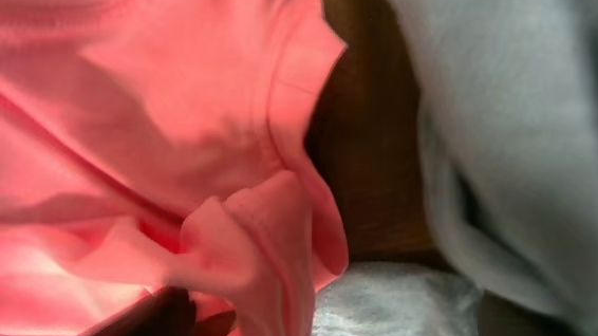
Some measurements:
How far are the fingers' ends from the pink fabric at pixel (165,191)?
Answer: 8 cm
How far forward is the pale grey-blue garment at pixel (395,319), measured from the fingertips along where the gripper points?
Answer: 2 cm
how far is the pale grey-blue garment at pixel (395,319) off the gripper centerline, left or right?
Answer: right 2 cm
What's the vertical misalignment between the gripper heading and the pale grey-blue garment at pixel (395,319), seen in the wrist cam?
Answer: down 3 cm
